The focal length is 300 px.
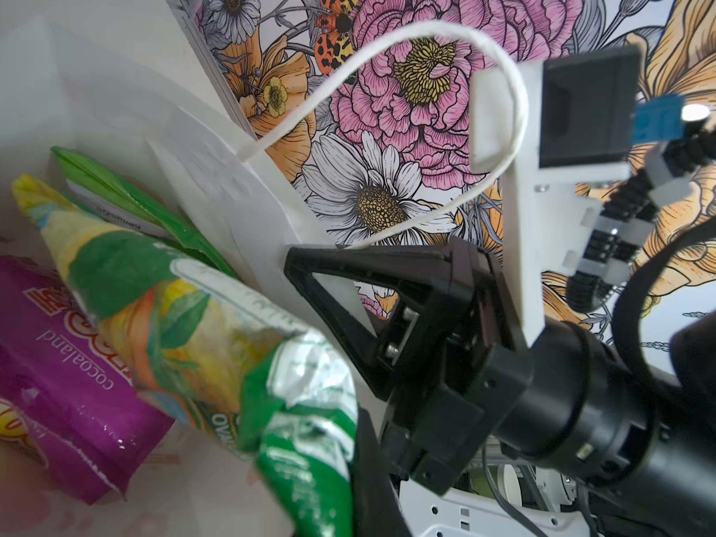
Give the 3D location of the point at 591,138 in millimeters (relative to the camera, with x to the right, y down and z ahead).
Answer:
(74, -39, 96)

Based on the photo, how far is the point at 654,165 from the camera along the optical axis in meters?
0.101

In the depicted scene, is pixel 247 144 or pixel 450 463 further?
pixel 247 144

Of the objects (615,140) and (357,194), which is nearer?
(615,140)

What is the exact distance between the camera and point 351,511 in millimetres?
63

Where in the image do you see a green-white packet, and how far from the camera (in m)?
(129, 204), 0.165 m

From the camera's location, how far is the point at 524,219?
10.6 cm

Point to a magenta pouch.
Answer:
(51, 354)

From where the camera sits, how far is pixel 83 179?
0.160 meters

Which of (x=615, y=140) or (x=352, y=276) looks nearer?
(x=615, y=140)

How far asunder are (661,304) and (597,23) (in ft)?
1.180

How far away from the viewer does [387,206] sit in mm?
556

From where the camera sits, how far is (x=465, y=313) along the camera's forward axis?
0.129 meters

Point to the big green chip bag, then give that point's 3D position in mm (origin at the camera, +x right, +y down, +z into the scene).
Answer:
(194, 316), at (-51, 14, 93)

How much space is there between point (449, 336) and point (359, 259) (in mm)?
52

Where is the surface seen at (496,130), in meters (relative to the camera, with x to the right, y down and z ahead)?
(0.047, -0.044, 0.101)

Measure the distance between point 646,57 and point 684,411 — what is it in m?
0.418

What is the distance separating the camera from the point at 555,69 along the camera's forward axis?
0.093m

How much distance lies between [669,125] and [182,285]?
0.532 feet

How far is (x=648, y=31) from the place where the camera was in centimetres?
33.7
